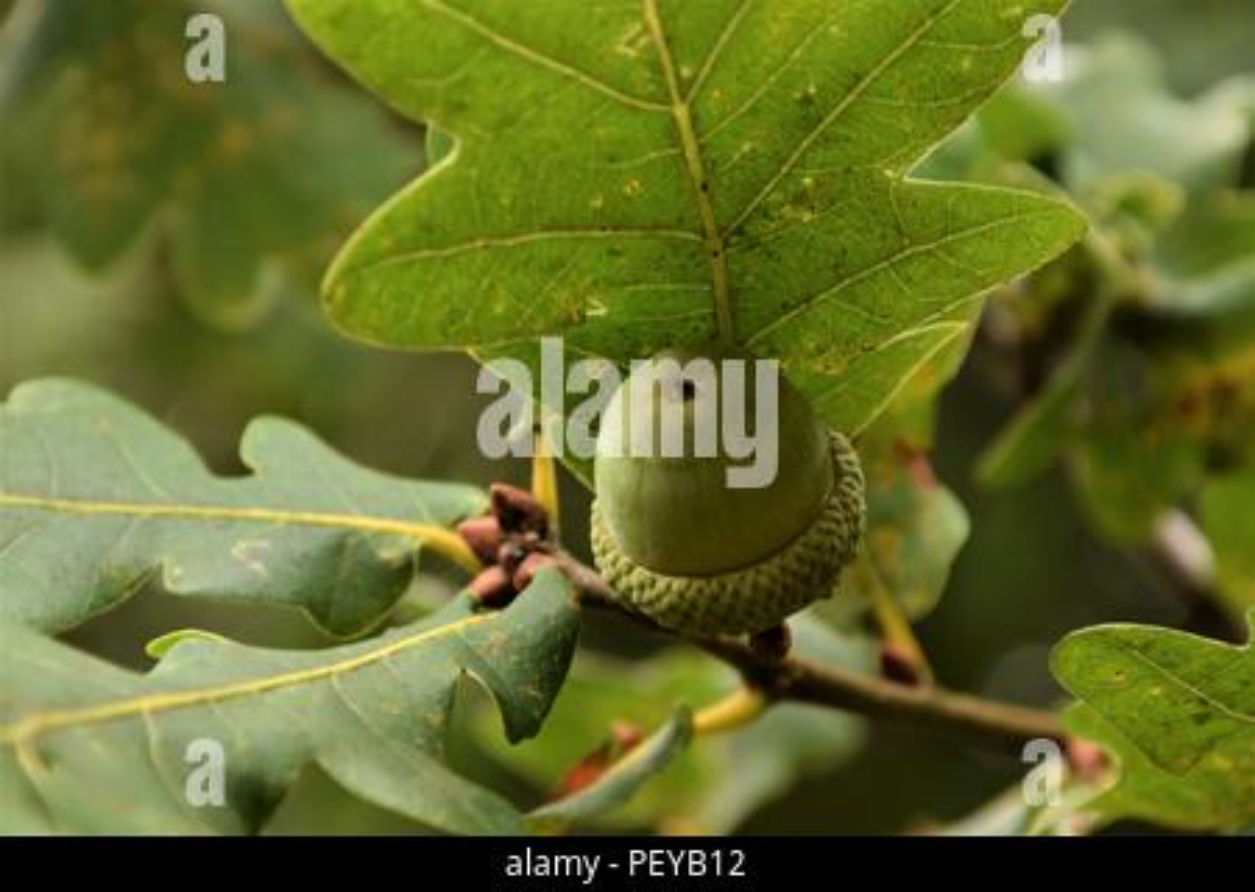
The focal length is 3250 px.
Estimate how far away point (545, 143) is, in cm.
18.8
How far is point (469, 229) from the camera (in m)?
0.189
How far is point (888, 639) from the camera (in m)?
0.244
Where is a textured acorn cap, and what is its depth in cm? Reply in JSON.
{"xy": [751, 581], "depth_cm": 19.5}
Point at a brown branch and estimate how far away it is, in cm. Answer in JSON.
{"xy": [846, 681], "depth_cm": 22.6}
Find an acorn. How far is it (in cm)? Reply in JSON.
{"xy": [715, 519], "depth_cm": 19.2}
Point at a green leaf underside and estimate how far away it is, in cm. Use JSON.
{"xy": [620, 779], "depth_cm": 21.2}
